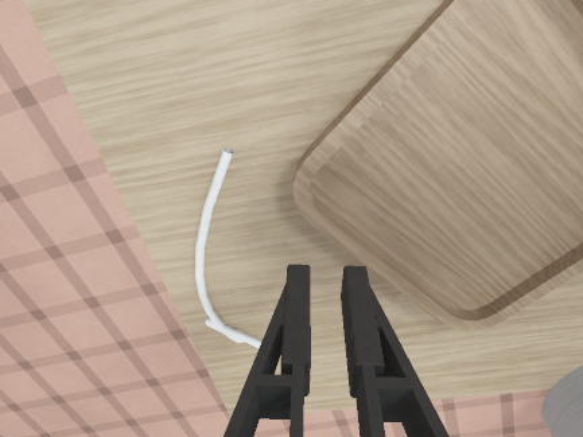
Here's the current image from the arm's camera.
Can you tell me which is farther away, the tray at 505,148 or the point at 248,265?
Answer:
The point at 248,265
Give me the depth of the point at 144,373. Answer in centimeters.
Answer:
Around 25.8 centimeters
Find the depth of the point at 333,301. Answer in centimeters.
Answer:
Around 21.7 centimeters
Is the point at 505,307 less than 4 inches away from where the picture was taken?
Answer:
No
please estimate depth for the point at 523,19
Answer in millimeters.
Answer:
Around 138 millimeters
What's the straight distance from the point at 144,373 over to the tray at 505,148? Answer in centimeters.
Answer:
Around 24.8 centimeters
